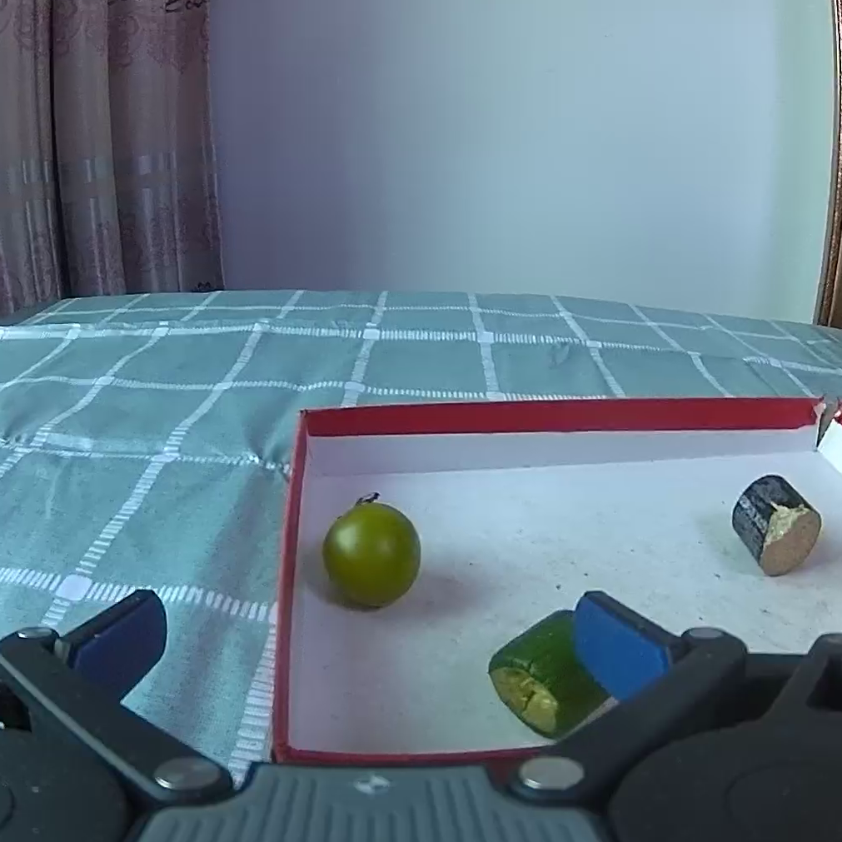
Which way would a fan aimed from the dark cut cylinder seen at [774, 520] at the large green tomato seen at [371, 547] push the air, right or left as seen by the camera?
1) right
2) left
2)
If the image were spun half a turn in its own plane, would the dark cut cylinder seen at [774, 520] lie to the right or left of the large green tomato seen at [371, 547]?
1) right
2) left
2)
